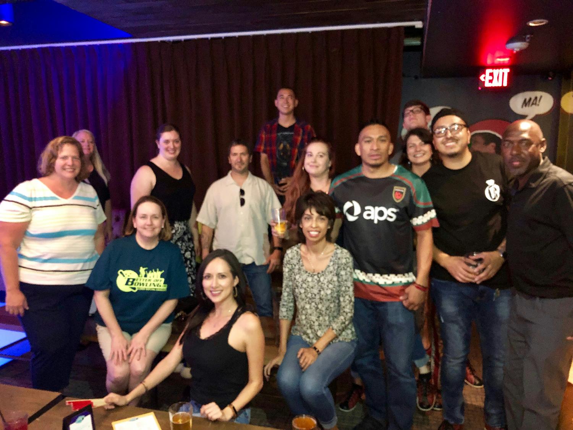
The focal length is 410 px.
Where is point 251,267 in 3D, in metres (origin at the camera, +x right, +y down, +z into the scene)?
(-0.24, 0.36, 2.85)

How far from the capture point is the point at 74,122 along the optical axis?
4832mm

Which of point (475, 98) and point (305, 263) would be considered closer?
point (305, 263)

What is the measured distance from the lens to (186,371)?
8.55 ft

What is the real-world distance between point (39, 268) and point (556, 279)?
261 cm

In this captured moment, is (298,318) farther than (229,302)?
Yes

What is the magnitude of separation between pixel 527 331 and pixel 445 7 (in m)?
1.90

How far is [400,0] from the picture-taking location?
3199 mm

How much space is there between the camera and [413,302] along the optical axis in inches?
81.6

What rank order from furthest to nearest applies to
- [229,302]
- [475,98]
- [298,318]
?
1. [475,98]
2. [298,318]
3. [229,302]

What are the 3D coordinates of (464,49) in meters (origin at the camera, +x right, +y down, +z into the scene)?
(1.48, -1.37, 3.42)

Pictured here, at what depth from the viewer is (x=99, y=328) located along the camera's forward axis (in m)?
2.31

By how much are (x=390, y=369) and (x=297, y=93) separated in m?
2.88

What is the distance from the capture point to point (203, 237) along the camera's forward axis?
2926 millimetres

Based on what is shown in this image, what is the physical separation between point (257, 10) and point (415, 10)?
1.32 meters

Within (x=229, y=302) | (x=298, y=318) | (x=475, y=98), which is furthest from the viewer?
(x=475, y=98)

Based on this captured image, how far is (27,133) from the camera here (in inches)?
196

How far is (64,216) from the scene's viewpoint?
2.26 metres

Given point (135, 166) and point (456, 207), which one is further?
point (135, 166)

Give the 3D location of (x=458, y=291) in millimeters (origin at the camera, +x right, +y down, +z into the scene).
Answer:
(898, 398, 2152)

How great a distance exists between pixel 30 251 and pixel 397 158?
350 cm

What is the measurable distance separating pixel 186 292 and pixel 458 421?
164 cm

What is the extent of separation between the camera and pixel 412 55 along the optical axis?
4.35 m
